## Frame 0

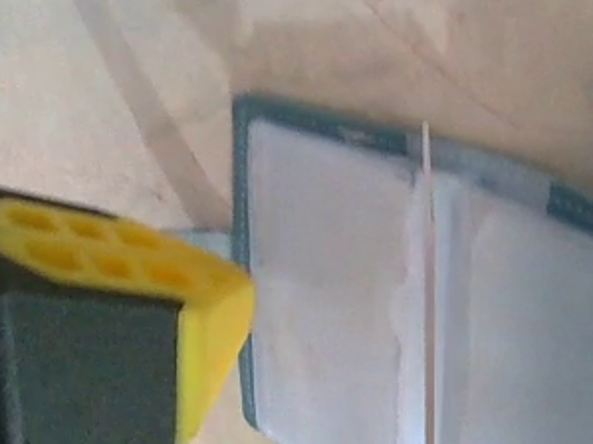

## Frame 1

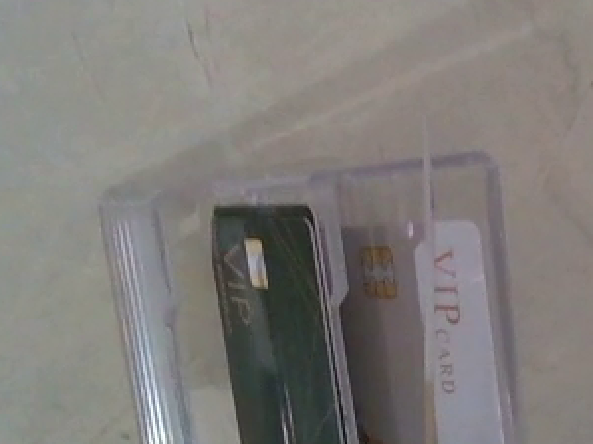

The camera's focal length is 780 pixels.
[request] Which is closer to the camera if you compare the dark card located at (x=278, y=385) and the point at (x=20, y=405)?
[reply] dark card located at (x=278, y=385)
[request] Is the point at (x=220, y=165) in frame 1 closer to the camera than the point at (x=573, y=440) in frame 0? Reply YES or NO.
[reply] NO
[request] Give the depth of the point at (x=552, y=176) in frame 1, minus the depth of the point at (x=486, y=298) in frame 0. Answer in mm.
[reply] 52
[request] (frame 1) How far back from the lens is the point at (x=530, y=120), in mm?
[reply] 210
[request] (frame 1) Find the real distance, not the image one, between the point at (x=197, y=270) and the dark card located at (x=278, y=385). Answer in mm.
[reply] 44
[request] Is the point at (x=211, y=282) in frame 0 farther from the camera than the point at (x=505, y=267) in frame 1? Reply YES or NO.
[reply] NO
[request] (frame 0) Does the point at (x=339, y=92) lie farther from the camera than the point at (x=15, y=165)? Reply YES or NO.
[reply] NO
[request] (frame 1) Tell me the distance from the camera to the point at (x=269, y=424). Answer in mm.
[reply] 186
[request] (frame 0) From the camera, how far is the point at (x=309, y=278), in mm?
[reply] 198
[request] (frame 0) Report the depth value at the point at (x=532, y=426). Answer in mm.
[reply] 159
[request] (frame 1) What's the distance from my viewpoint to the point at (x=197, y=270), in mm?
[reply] 207
